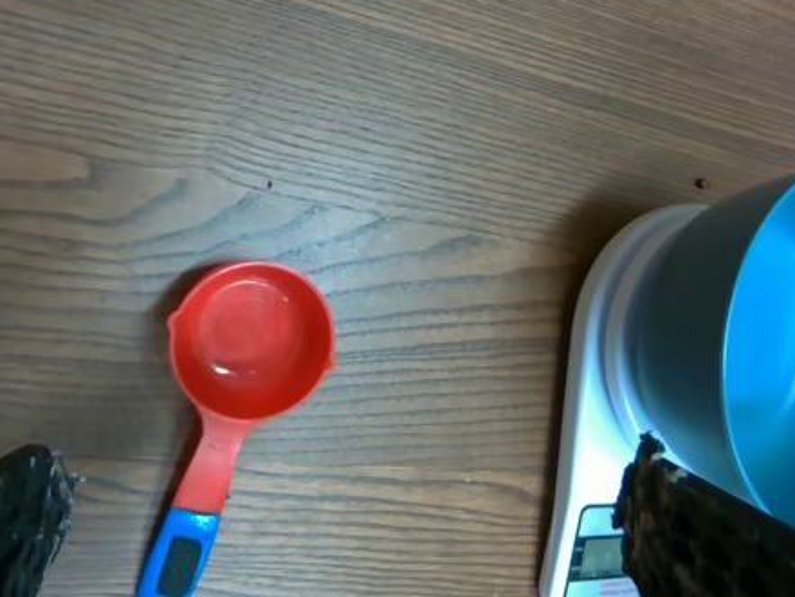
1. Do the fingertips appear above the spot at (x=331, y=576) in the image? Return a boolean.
True.
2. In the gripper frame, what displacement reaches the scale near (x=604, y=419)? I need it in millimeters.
129 millimeters to the right, 123 millimeters down and 161 millimeters forward.
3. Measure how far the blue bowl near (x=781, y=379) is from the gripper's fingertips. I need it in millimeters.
320 millimeters.
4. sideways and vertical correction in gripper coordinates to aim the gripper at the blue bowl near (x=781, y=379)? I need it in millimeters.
234 millimeters to the right and 117 millimeters down.
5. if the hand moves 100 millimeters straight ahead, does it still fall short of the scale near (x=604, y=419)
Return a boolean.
True
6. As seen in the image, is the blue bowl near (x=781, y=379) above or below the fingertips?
Above.
